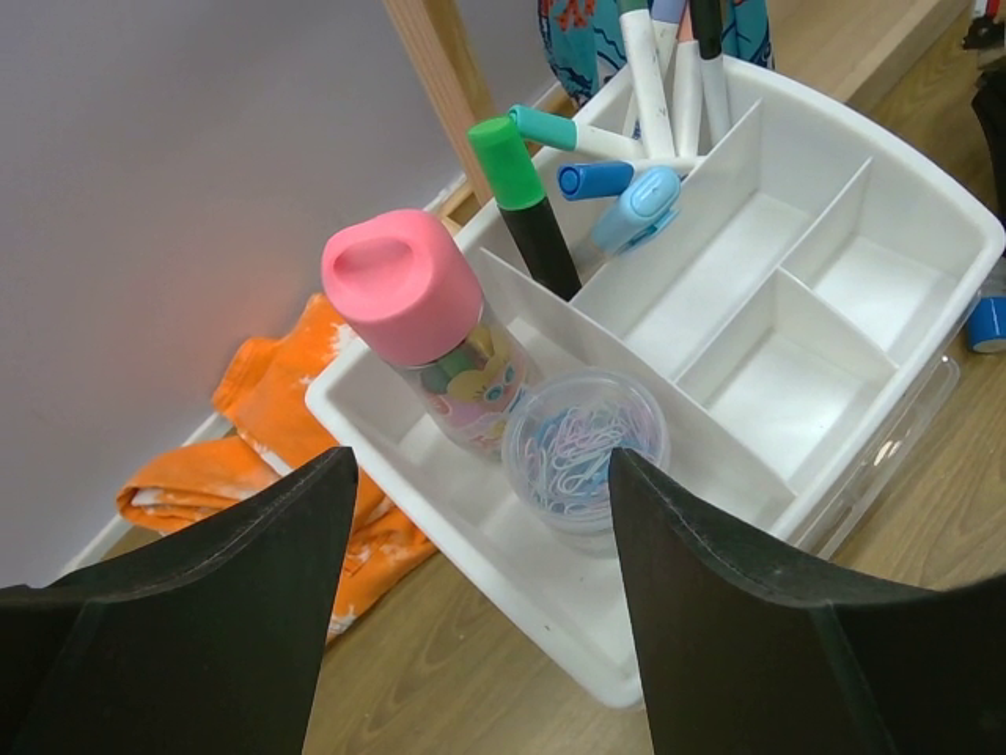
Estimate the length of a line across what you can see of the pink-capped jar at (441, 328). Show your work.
Actual size ≈ 3.7 cm
Opposite edges: (388, 364), (483, 300)
Size in the image = √((483 - 388)² + (364 - 300)²) = 115 px
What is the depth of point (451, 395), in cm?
22.3
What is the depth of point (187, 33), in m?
0.441
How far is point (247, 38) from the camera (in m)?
0.468
